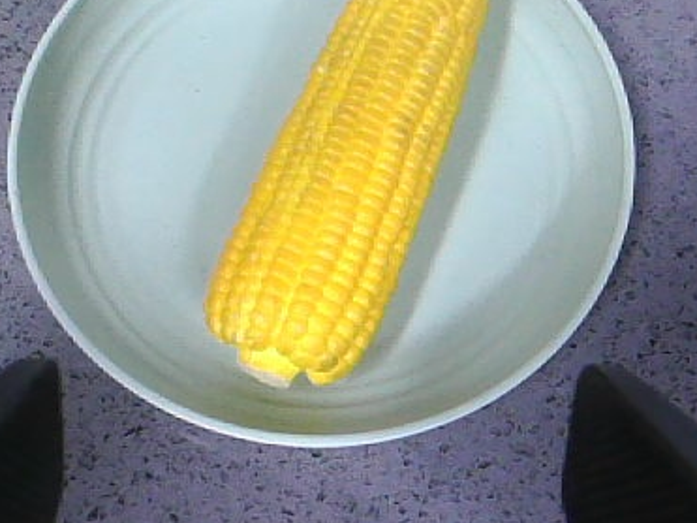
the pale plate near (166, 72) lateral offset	left: 2.0 in
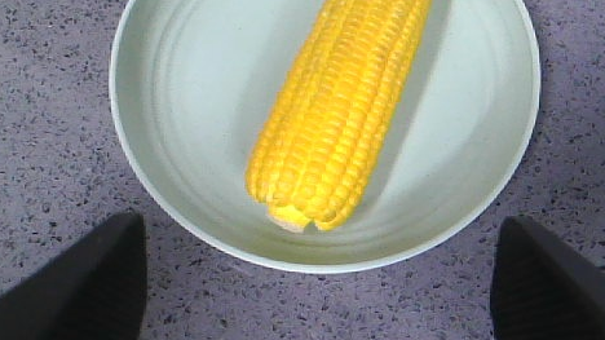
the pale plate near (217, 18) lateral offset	left: 2.0 in
